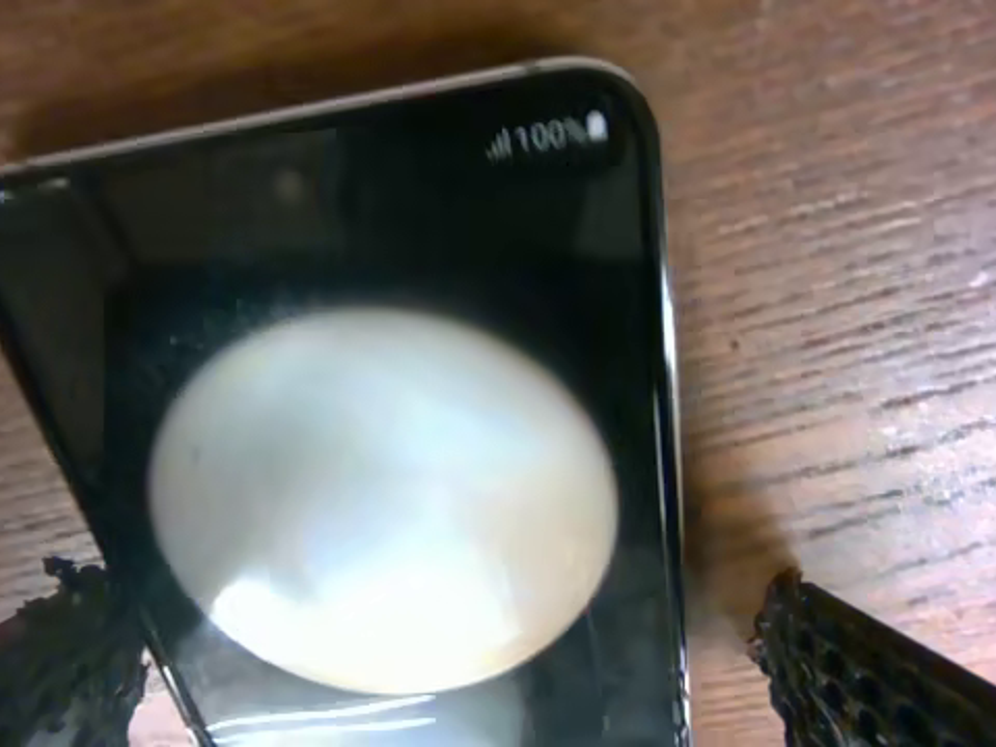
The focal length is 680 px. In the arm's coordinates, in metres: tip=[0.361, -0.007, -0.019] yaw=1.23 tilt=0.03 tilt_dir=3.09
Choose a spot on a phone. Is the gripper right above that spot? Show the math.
Phone: at (449, 198)
Spot straight below the gripper: (462, 612)
Offset right in the picture ≈ -0.001 m
Offset up in the picture ≈ 0.059 m
Picture right, in the arm's axes = (cos(yaw), sin(yaw)) = (cos(1.23), sin(1.23)) = (0.334, 0.942)
Picture up, in the arm's axes = (-sin(yaw), cos(yaw)) = (-0.942, 0.334)
Move = offset right × picture right + offset up × picture up = -0.001 × (0.334, 0.942) + 0.059 × (-0.942, 0.334) = (-0.056, 0.019) m
Target = tip + move = (0.361, -0.007) + (-0.056, 0.019) = (0.305, 0.012) m
Length of the move = √((-0.056)² + 0.019²) = 0.059 m
Lined up (within 0.02 m)? 0.059 ≥ 0.02, so no
